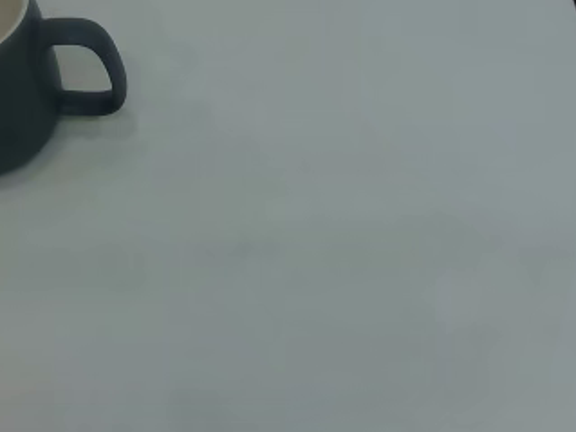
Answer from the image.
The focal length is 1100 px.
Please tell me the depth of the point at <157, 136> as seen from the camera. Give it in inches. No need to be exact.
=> 23
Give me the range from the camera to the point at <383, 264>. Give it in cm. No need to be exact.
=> 56
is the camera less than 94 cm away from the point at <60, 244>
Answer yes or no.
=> Yes.
